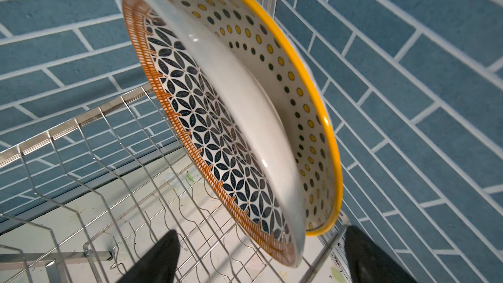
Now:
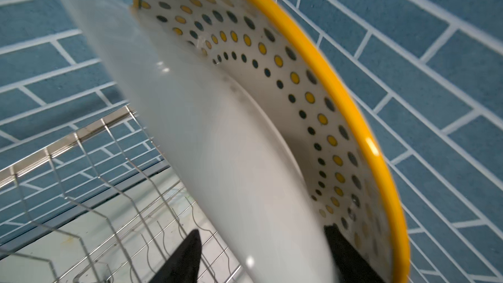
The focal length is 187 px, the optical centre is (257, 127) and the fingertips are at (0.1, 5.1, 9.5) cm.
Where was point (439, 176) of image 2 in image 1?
[410, 162]
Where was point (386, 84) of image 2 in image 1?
[367, 80]
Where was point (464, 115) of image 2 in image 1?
[427, 107]
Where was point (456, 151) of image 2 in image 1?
[422, 138]
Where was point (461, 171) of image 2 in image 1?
[426, 156]
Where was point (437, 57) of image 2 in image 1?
[407, 56]
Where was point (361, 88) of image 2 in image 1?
[347, 83]
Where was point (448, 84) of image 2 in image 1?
[415, 80]
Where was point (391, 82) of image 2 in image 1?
[371, 78]
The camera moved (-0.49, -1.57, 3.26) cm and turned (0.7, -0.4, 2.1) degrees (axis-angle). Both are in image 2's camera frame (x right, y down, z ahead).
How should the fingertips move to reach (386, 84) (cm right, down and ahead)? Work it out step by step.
Same point in image 1: (367, 80)
Lens distortion: small
Without the rotation = (367, 80) rotated by (-0.7, 0.4, -2.1) degrees = (367, 78)
Shift in x = 367 − 386 = -19 px
Pixels from centre = 367 − 257 = 110 px
Depth = (focal length × move right − pixels from centre × move ahead) / shift = (187 × (-0.49) − 110 × 3.26) / (-19) = (-91.63 − 358.6) / (-19) = -450.23 / (-19) = 23.7 cm
Right of the camera ≈ 16.3 cm
Down from the camera ≈ -5.1 cm
Offset = (right, down, depth) − fingertips = (16.3, -5.1, 23.7) − (0.1, 5.1, 9.5) = (16.2, -10.2, 14.2) cm
Between the fingers? no
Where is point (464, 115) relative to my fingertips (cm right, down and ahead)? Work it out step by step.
Same point in image 1: (427, 107)
Lens distortion: small
Without the rotation = (427, 107) rotated by (-0.7, 0.4, -2.1) degrees = (428, 103)
Shift in x = 428 − 464 = -36 px
Pixels from centre = 428 − 257 = 171 px
Depth = (focal length × move right − pixels from centre × move ahead) / shift = (187 × (-0.49) − 171 × 3.26) / (-36) = (-91.63 − 557.46) / (-36) = -649.09 / (-36) = 18.0 cm
Right of the camera = (x − centre x) × depth / focal length = (464 − 257) × 18.0 / 187 = 19.9 cm
Down from the camera = (y − centre y) × depth / focal length = (115 − 127) × 18.0 / 187 = -1.2 cm
Offset = (right, down, depth) − fingertips = (19.9, -1.2, 18.0) − (0.1, 5.1, 9.5) = (19.8, -6.3, 8.5) cm
Between the fingers? no
